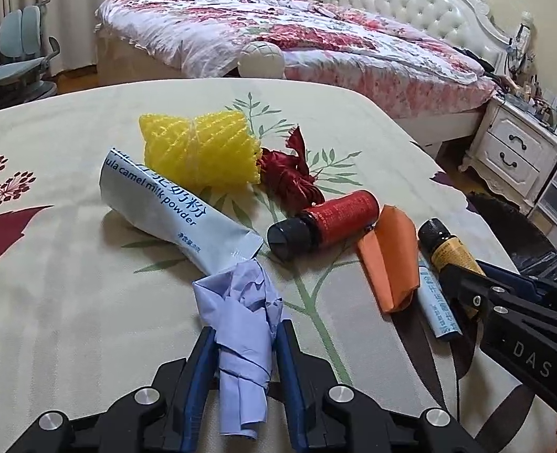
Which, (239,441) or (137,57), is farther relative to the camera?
(137,57)

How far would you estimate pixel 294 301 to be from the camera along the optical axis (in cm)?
15.3

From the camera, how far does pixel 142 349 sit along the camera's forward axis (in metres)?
0.120

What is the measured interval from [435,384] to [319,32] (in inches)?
34.84

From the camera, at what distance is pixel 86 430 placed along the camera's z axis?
57mm

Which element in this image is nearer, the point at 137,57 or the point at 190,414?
the point at 190,414

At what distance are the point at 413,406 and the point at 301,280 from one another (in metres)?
0.085

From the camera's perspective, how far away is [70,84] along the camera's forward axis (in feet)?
6.494

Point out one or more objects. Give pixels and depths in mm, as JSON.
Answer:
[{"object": "crumpled lilac paper wad", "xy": [241, 317], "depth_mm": 114}]

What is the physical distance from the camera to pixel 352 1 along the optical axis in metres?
2.230

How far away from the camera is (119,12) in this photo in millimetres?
1157

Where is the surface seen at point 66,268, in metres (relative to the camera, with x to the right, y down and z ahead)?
(-0.110, 0.020, 0.141)

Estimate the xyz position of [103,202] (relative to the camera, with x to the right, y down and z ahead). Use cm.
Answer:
(-10.9, -1.7, 18.1)

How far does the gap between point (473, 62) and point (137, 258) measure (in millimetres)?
1927

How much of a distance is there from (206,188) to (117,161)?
0.064 m

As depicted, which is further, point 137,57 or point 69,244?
point 137,57

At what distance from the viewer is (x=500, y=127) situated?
147.4 cm

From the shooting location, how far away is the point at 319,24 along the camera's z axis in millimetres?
981
